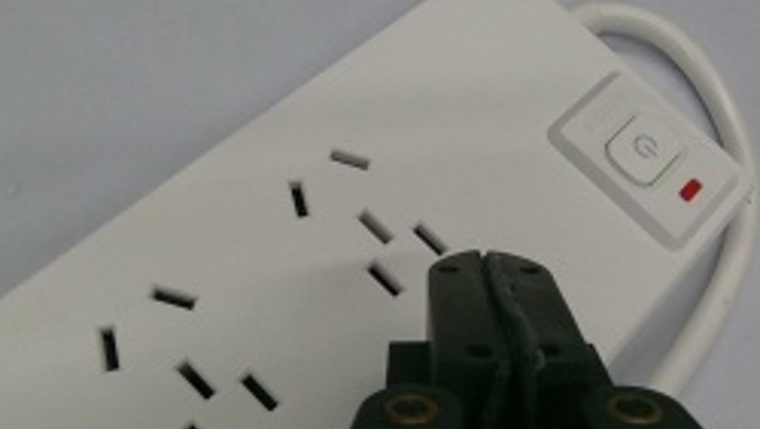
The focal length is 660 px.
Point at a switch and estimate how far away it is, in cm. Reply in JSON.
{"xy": [646, 147], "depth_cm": 14.6}
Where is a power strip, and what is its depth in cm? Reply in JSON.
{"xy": [165, 372], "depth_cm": 11.4}
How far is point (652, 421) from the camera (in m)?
0.073
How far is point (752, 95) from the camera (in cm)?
19.2
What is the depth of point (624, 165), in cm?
14.3
